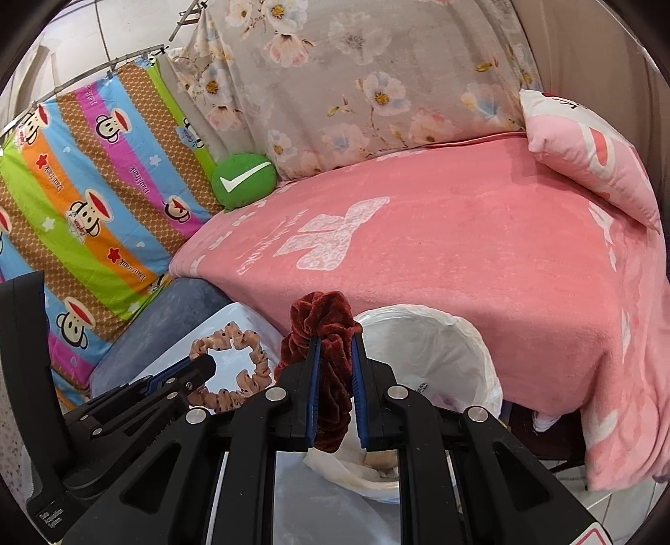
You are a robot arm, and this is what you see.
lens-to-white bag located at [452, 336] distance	0.310 m
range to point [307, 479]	0.227 m
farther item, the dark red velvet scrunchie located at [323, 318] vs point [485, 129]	point [485, 129]
